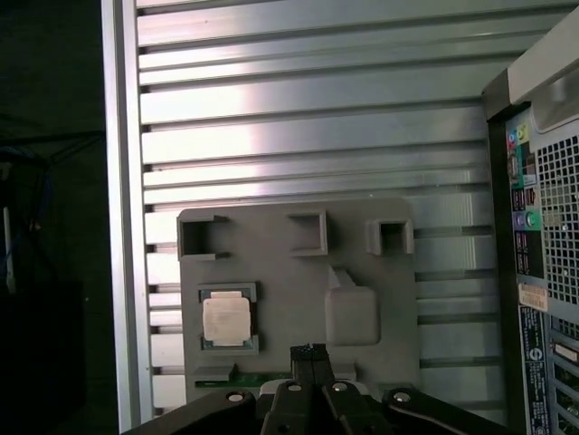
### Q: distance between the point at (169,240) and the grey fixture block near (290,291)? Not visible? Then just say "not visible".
129 mm.

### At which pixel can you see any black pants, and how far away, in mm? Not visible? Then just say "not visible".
not visible

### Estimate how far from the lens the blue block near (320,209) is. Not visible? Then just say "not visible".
not visible

